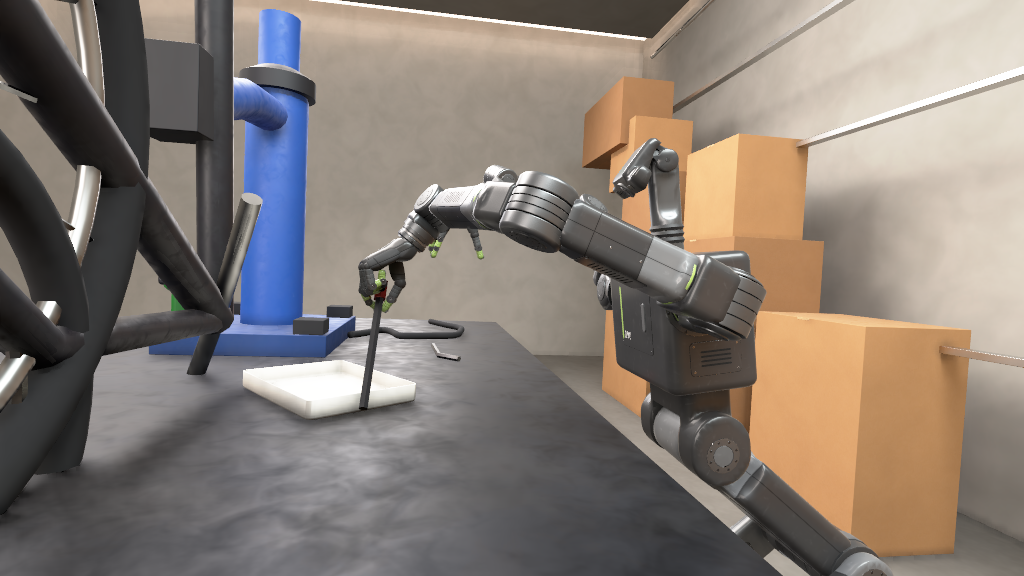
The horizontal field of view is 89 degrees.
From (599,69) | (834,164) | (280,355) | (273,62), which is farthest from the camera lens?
(599,69)

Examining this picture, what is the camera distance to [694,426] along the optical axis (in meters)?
0.946

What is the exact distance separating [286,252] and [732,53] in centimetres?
465.5

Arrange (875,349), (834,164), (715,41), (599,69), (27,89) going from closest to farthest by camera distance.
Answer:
1. (27,89)
2. (875,349)
3. (834,164)
4. (715,41)
5. (599,69)

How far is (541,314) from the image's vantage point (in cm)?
678.5

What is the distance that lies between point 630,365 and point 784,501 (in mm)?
374

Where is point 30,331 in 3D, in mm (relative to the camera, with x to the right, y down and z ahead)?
(-514, 46, 554)

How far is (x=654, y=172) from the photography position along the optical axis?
1004mm

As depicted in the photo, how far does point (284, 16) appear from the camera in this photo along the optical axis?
156.6 centimetres

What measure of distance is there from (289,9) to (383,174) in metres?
2.190

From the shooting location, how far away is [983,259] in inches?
99.44

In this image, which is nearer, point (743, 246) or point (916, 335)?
point (916, 335)

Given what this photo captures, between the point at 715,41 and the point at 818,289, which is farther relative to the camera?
the point at 715,41

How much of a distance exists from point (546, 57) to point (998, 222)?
5.289m

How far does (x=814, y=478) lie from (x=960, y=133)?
1932 mm

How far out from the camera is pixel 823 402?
7.473ft

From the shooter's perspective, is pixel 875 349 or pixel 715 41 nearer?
pixel 875 349

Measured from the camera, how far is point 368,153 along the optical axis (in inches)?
250.39

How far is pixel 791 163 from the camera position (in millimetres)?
3031

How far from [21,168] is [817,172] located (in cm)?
414.7

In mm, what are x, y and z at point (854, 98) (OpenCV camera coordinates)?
(2212, -1224, 3347)

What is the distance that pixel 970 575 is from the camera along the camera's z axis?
6.652 ft

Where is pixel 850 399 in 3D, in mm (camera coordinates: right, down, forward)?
(1394, 459, 2134)
